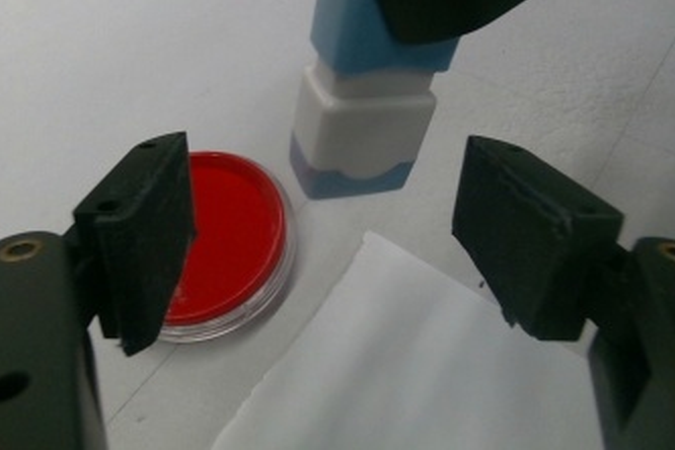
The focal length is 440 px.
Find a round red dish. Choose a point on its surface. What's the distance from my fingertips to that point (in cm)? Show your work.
Where the fingertips would meet: pixel (315, 188), depth ≈ 10.8 cm
Round red dish: pixel (232, 228), depth ≈ 17.2 cm
Ahead = object depth − fingertip depth = 17.2 − 10.8 = 6.4 cm
Right of the fingertips ≈ -3.0 cm
Down from the fingertips ≈ 1.3 cm
Straight-line distance = √(ahead² + right² + down²) = √(6.4² + (-3.0)² + 1.3²) = 7.2 cm
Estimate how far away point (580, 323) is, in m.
0.076
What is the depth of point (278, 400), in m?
0.148
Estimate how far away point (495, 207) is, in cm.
9.1
